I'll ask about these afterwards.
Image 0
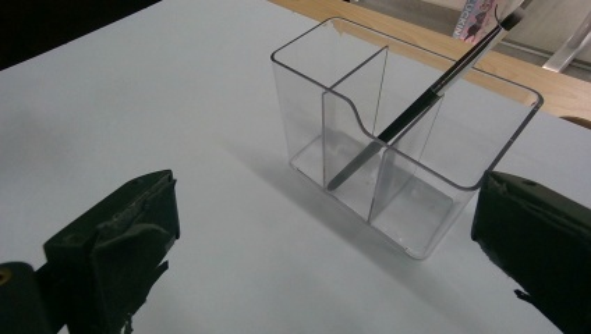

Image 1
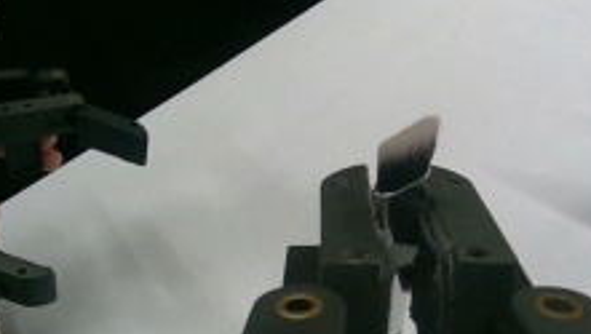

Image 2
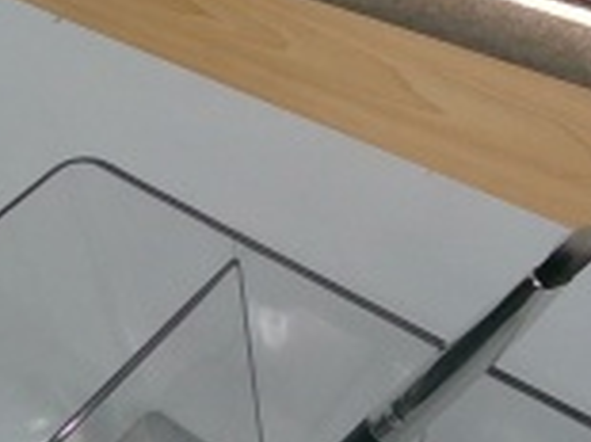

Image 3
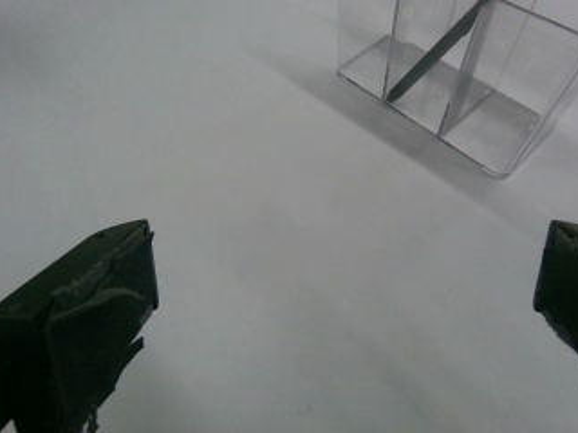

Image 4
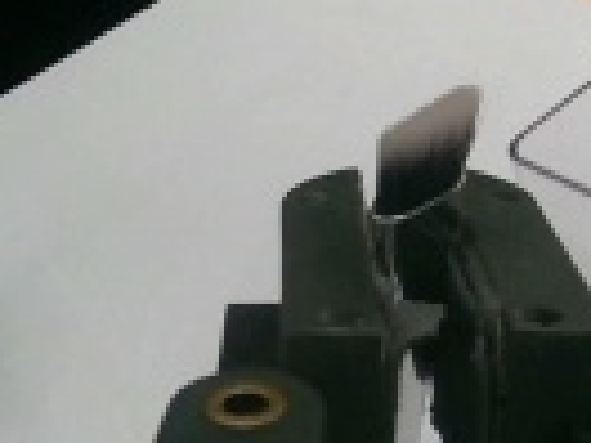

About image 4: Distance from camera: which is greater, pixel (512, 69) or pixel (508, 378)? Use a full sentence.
Of pixel (512, 69) and pixel (508, 378), the one with the larger depth is pixel (512, 69).
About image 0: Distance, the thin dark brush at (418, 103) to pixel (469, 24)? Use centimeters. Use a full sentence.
From the thin dark brush at (418, 103) to pixel (469, 24) it is 153.7 centimeters.
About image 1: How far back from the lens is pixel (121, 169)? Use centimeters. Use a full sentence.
In camera coordinates, pixel (121, 169) has a depth of 49.0 centimeters.
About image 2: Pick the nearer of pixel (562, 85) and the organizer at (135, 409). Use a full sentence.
In the depth comparison of pixel (562, 85) and the organizer at (135, 409), the closer one is the organizer at (135, 409).
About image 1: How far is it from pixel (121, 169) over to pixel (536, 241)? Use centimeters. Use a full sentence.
The actual distance between pixel (121, 169) and pixel (536, 241) is close to 33.9 centimeters.
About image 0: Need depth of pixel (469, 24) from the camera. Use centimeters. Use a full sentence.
From where the picture was taken, pixel (469, 24) is about 137.4 centimeters away.
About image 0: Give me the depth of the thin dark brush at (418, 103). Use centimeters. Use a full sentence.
The thin dark brush at (418, 103) has a depth from the camera of 16.8 centimeters.
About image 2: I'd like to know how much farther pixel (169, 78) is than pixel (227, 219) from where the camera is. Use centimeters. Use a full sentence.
How much farther pixel (169, 78) is than pixel (227, 219) from the camera: 6.1 centimeters.
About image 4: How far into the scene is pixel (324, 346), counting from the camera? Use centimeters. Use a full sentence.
The distance between the camera and pixel (324, 346) comes out to 7.8 centimeters.
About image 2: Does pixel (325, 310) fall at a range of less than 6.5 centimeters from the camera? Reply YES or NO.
NO
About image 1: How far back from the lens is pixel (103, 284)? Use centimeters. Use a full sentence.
The camera sees pixel (103, 284) at a depth of 38.7 centimeters.
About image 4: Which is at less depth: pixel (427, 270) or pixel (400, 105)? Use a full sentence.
Of pixel (427, 270) and pixel (400, 105), the one in front from the camera's view is pixel (427, 270).
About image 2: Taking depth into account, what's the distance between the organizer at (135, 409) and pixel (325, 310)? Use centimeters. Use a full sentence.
The Euclidean distance from the organizer at (135, 409) to pixel (325, 310) measures 3.9 centimeters.
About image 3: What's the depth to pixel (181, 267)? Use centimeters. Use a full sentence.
In camera coordinates, pixel (181, 267) has a depth of 19.8 centimeters.
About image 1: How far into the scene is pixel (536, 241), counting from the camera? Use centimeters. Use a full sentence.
The camera sees pixel (536, 241) at a depth of 27.3 centimeters.
